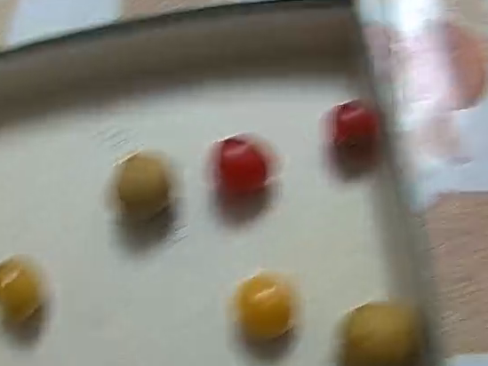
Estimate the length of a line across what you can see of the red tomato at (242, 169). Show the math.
True span ≈ 2.2 cm
Endpoints: (242, 136), (242, 194)
Span in pixels = 194 − 136 = 58 px
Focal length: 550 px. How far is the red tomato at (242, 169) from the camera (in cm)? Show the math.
Depth = focal length × true span ÷ span in pixels = 550 × 2.2 ÷ 58 = 20.9 cm
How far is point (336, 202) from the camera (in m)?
0.21
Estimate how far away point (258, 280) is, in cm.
18.4
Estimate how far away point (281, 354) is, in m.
0.19
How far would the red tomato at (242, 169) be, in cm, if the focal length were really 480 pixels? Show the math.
Depth = focal length × true span ÷ span in pixels = 480 × 2.2 ÷ 58 = 18.2 cm
